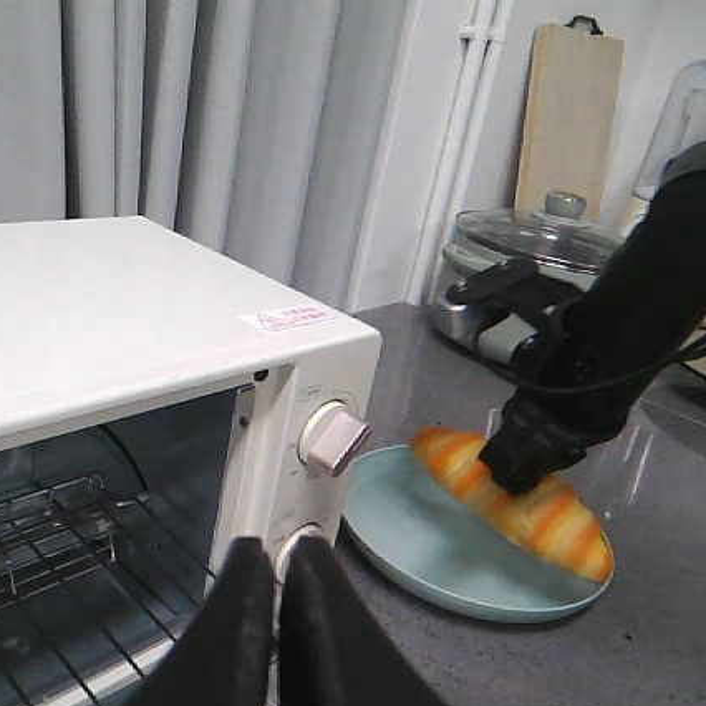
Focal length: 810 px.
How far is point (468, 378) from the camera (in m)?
0.854
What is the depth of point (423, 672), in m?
0.478
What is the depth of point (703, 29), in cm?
115.8
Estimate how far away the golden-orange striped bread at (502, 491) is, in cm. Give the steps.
Actual span ≈ 14.8 cm
Opposite edges: (411, 442), (610, 550)
Apparent span = √((610 − 411)² + (550 − 442)²) = 226 px
Distance = focal length × actual span / apparent span = 810 × 14.8 / 226 = 53.0 cm
